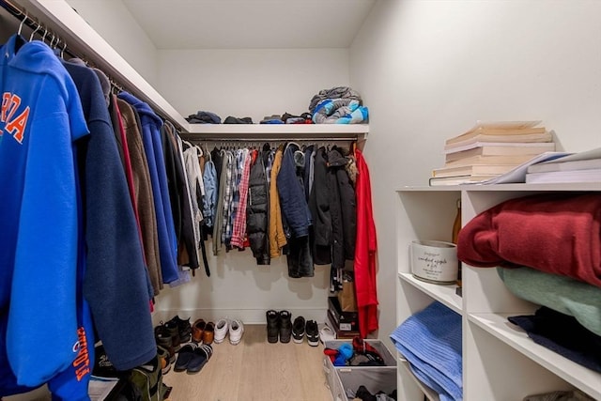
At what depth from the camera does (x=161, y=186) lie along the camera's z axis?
109 centimetres

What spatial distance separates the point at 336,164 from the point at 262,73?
122 centimetres

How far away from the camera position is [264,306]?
2.34 m

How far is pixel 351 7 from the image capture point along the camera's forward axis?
5.91 feet

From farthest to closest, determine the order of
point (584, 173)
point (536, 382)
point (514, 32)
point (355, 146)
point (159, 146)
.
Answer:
point (355, 146) → point (159, 146) → point (514, 32) → point (536, 382) → point (584, 173)

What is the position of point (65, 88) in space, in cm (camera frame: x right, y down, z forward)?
(-59, -28, 61)

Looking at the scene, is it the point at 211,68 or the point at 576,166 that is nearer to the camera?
the point at 576,166

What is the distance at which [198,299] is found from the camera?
7.59 feet

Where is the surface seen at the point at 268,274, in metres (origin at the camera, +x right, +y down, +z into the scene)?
(-0.31, 0.71, 2.34)

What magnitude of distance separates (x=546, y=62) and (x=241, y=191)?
5.36 feet

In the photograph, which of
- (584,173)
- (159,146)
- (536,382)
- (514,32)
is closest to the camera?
(584,173)

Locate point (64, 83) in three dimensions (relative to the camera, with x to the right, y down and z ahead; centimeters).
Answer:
(-59, -29, 61)

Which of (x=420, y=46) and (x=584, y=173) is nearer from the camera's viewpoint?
(x=584, y=173)

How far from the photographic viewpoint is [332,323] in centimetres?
211

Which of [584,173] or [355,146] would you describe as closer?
[584,173]

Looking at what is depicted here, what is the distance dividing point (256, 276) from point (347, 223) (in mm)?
1088

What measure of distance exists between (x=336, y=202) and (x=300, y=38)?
1504 millimetres

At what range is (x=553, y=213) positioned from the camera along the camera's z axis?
17.5 inches

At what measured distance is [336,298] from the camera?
2232 mm

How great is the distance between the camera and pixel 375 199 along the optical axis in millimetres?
1800

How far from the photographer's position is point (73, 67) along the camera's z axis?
2.38ft

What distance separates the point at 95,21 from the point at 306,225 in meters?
1.79

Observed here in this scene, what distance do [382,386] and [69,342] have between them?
1493 millimetres
